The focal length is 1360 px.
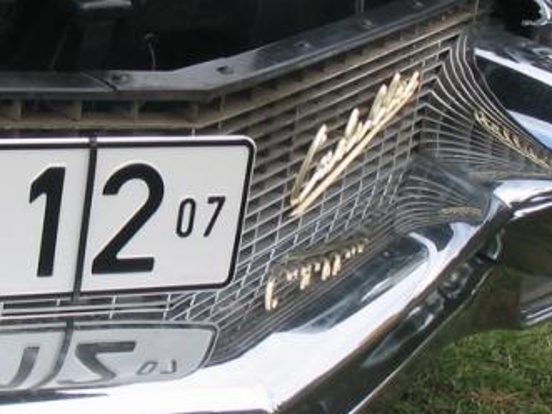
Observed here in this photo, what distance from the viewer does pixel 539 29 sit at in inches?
71.3

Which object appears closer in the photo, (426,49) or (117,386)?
(117,386)

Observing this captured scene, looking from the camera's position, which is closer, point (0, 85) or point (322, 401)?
point (0, 85)

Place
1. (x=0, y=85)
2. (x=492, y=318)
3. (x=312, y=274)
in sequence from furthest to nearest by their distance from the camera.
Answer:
(x=492, y=318)
(x=312, y=274)
(x=0, y=85)

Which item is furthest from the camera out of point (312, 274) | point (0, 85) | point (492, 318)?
point (492, 318)

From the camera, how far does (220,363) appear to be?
1.25 m

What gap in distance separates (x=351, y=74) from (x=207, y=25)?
1.56 ft

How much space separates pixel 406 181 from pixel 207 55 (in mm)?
396

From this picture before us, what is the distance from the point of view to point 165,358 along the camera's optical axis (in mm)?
1220

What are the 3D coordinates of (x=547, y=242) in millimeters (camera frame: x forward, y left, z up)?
(1770, -341, -44)

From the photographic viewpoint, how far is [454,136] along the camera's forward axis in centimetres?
175

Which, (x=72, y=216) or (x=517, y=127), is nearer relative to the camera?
(x=72, y=216)

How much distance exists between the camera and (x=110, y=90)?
116 cm

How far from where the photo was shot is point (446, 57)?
172 cm

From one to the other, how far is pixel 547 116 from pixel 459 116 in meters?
0.11

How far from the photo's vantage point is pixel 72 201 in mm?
1176

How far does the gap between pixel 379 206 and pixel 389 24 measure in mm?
237

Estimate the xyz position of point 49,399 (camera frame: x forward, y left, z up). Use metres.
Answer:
(1.12, 0.19, -0.16)

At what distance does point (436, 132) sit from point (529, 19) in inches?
8.4

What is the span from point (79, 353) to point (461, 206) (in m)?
0.63

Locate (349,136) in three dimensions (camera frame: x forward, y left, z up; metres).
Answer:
(1.52, -0.08, 0.08)

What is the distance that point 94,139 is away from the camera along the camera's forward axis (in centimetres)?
117

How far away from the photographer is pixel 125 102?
120cm
